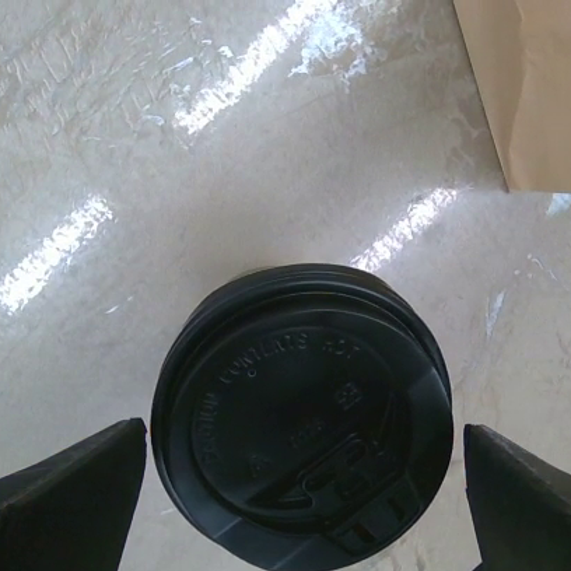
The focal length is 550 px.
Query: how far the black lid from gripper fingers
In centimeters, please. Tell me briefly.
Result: Estimated at 0.2 centimeters.
